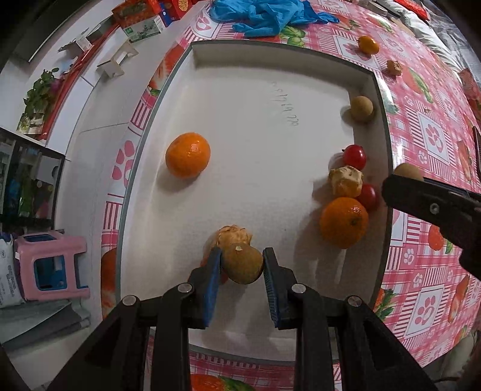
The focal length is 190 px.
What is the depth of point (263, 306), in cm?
14.0
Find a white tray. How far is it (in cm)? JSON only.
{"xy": [263, 181], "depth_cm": 15.2}
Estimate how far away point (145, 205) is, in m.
0.152
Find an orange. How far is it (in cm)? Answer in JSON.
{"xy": [188, 155], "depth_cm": 12.7}
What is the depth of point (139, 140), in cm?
14.2
